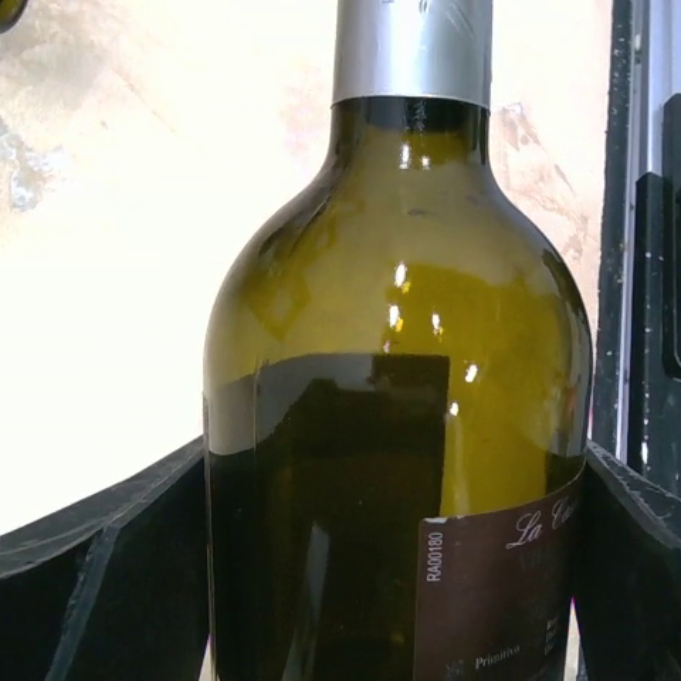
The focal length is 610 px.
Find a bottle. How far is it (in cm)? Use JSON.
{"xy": [399, 332], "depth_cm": 9.0}
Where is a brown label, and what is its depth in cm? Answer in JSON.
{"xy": [495, 556], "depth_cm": 9.4}
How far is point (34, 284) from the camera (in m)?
0.211
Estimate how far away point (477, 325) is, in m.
0.092
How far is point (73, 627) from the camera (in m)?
0.074
